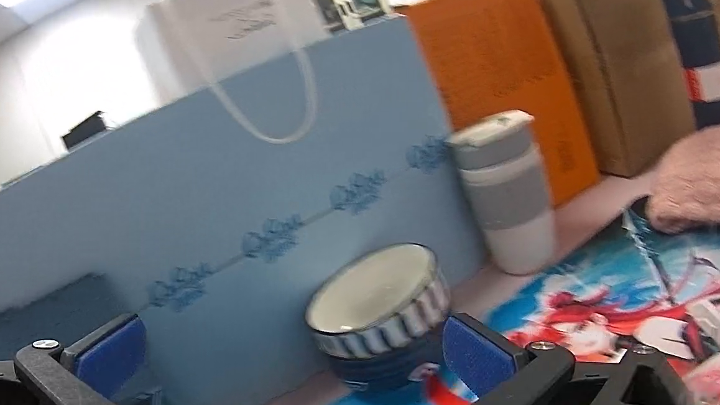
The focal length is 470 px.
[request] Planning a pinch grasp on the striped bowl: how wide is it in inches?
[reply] approx. 4.1 in
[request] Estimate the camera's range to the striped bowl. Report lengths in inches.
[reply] approx. 12.2 in
